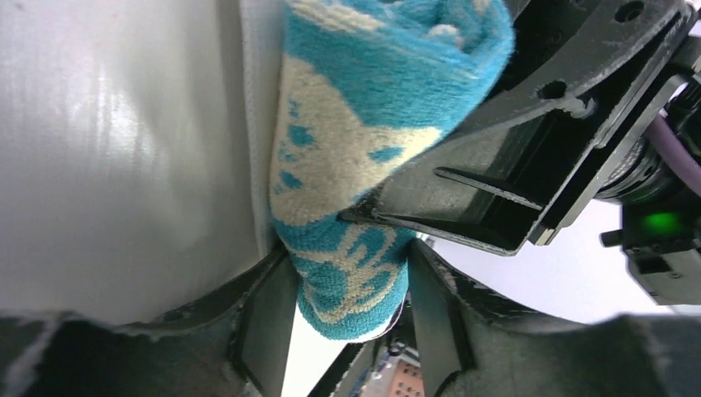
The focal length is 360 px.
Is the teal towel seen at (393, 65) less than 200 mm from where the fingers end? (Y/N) Y
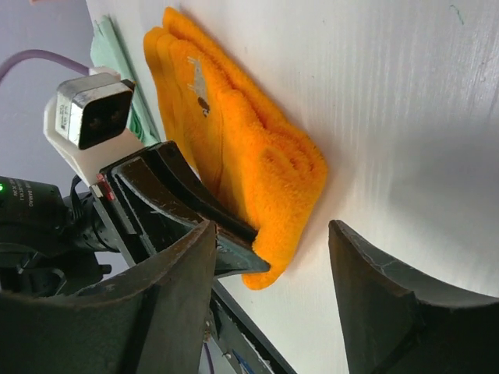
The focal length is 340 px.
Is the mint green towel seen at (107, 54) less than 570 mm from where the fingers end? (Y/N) Y
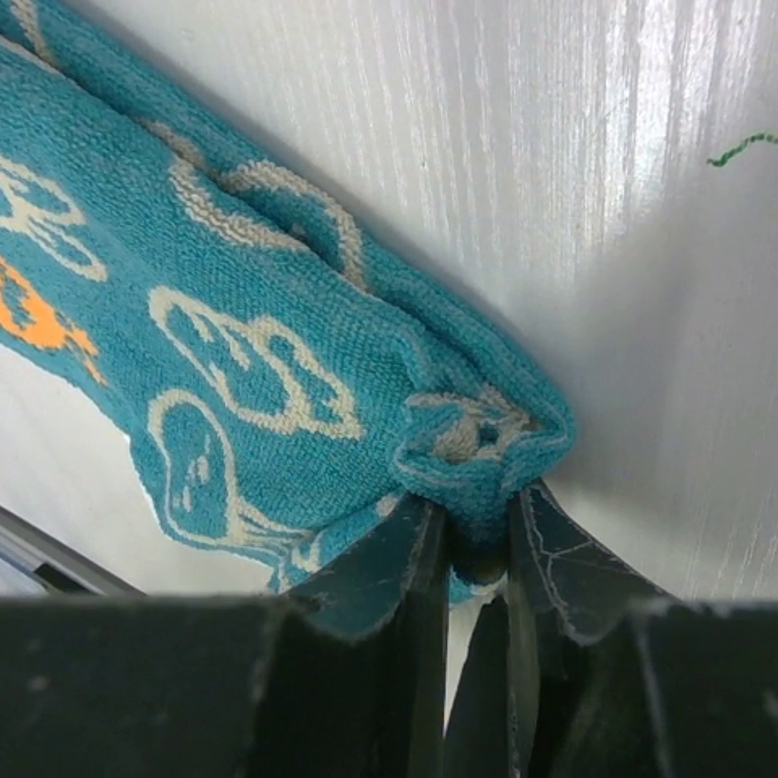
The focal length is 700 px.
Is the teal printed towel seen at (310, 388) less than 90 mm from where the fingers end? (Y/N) Y
